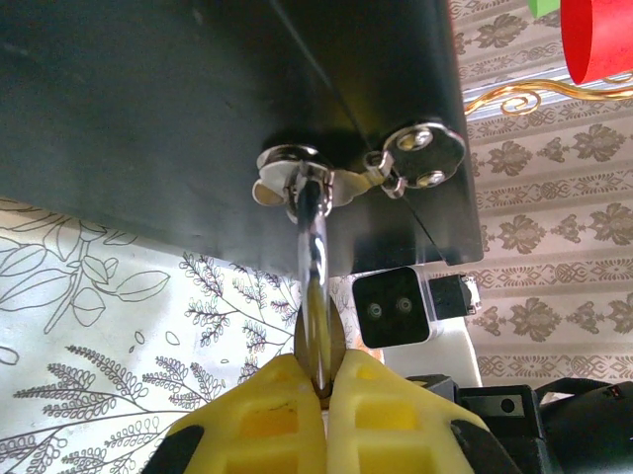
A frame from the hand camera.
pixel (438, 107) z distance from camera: 0.06m
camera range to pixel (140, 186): 0.08m
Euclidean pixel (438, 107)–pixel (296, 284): 0.16m
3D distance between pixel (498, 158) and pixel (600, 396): 0.56m
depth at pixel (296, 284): 0.21m
